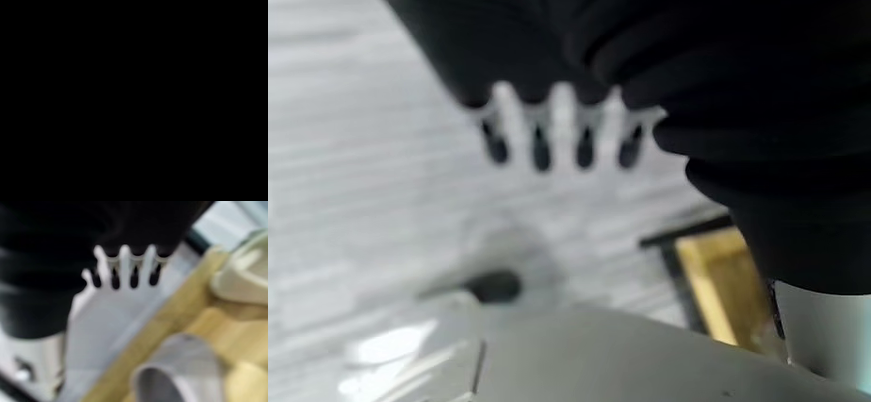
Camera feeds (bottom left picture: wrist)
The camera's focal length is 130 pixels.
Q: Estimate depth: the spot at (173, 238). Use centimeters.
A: I'd say 8.3 centimeters.
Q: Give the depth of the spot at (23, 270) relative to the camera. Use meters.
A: Approximately 0.059 meters.
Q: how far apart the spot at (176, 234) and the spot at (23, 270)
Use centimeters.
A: ~8.4 centimeters
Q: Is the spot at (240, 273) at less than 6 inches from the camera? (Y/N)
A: N
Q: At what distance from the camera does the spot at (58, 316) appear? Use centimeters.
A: Close to 10.2 centimeters.
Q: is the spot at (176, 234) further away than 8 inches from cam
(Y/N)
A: N
